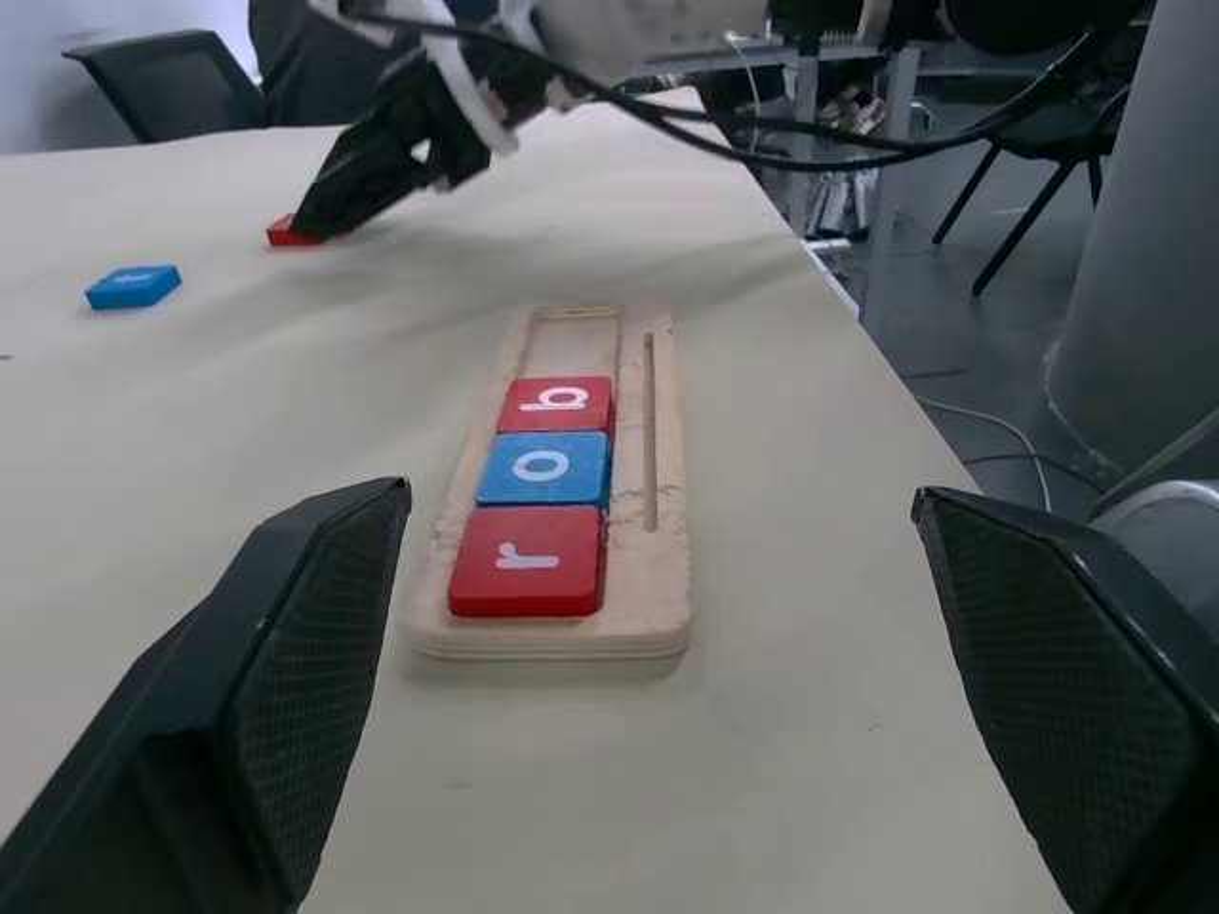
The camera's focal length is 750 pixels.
<question>From this photo, how wide is the red tile near x=530, y=562 (inches)?</question>
<answer>1.3 in</answer>
<question>What's the camera depth reading for the blue tile near x=547, y=467 (inches)?</question>
<answer>7.6 in</answer>
